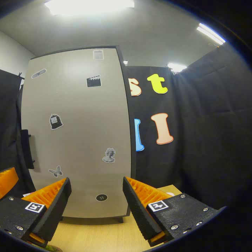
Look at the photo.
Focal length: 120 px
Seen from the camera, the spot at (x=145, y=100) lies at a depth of 42.1 in.
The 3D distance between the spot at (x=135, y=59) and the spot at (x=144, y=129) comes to 46.0 in.
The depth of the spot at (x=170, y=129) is 39.2 in.
